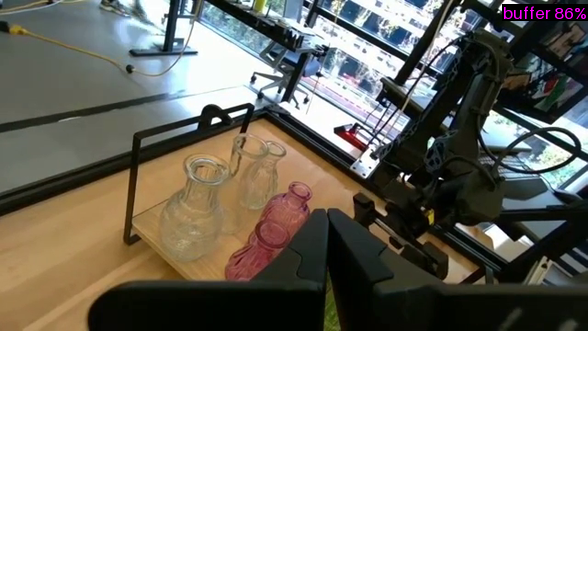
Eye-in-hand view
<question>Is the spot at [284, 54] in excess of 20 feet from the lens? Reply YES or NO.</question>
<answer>NO</answer>
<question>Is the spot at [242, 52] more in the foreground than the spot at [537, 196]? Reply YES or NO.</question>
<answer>NO</answer>
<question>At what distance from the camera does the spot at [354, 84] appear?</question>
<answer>approximately 11 feet</answer>
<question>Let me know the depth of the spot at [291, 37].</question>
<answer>approximately 7 feet</answer>
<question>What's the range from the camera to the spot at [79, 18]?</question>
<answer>approximately 9 feet</answer>
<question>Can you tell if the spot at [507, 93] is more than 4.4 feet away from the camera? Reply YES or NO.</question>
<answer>NO</answer>
